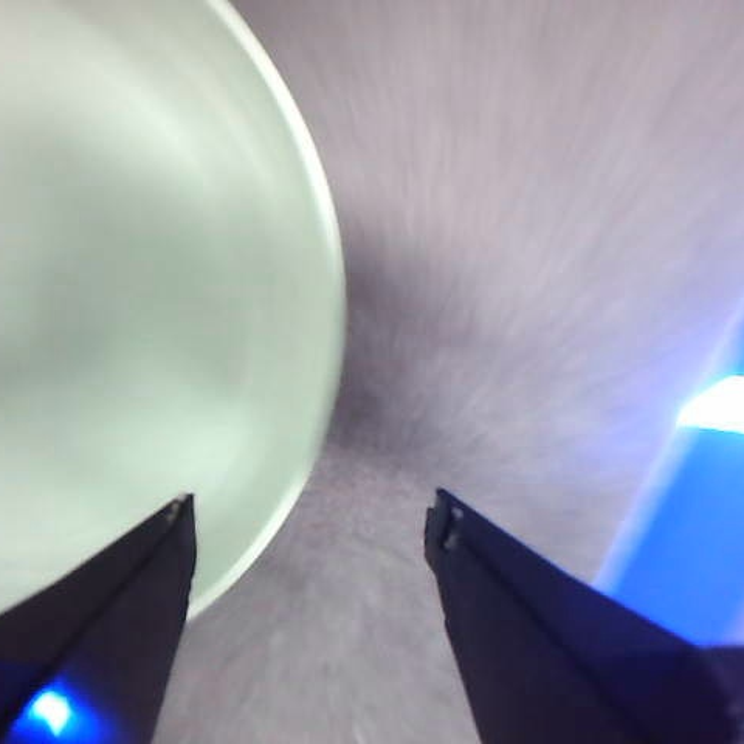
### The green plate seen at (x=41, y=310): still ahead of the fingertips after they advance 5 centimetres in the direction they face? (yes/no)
Yes.

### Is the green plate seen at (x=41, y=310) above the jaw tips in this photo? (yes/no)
Yes.

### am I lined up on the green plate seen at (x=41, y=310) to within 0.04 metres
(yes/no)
No.

